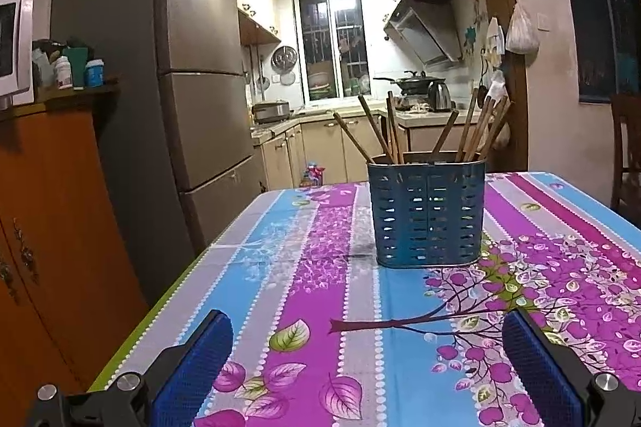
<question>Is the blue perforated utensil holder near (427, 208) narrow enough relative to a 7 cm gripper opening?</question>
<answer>no</answer>
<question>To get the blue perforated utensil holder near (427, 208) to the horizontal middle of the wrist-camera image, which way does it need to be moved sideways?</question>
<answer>left</answer>
